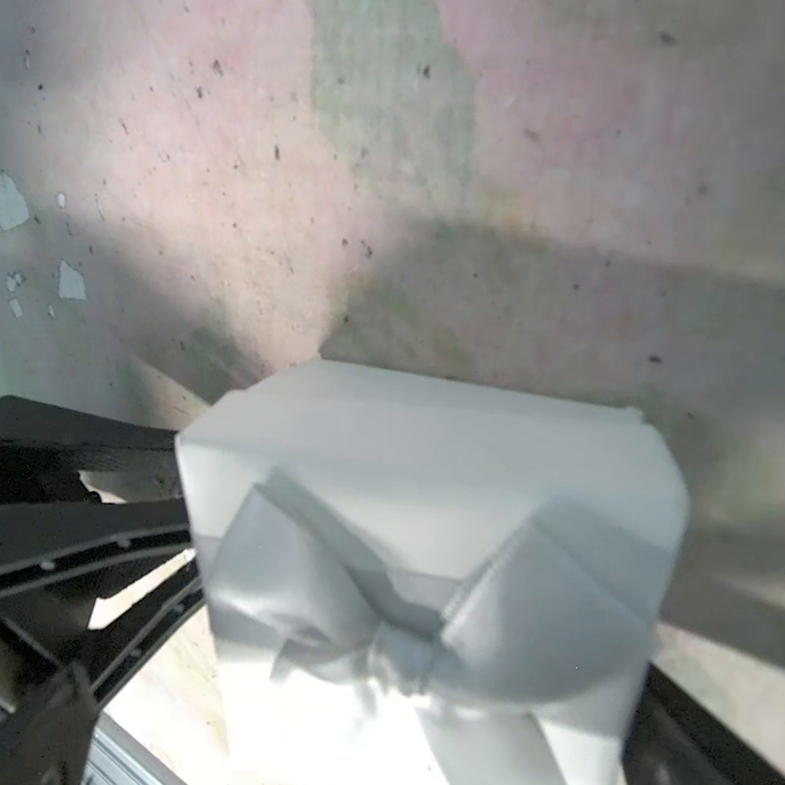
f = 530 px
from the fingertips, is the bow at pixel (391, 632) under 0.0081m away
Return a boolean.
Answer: False
